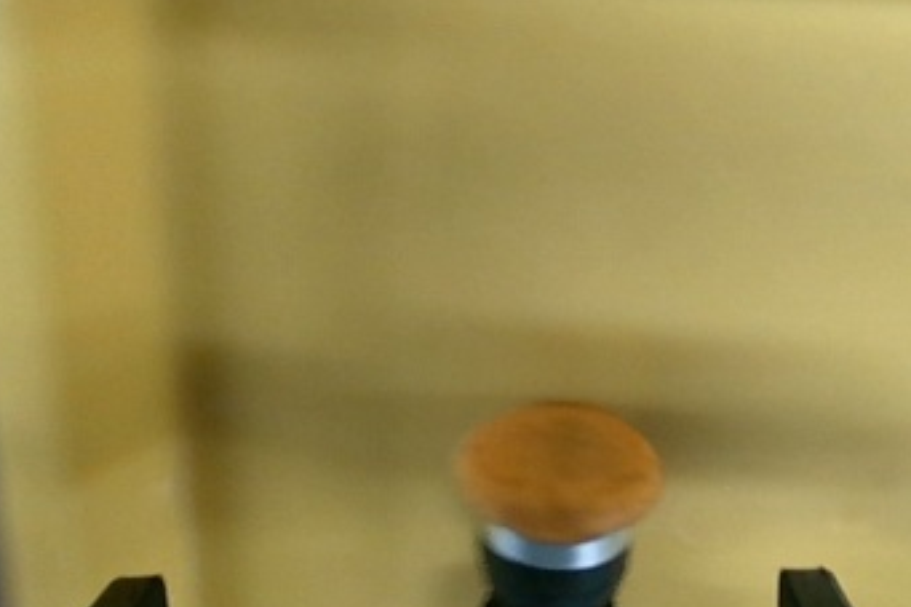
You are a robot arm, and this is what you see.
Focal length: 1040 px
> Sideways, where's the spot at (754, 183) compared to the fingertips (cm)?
right 5.0 centimeters
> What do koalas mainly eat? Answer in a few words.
Eucalyptus leaves
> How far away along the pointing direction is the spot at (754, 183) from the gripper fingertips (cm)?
3.4 centimeters
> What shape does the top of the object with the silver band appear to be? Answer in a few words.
A rounded oval disc
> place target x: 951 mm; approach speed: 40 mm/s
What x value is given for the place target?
The place target x is 951 mm.
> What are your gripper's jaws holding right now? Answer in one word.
Nothing
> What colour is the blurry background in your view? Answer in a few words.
Yellowish tan
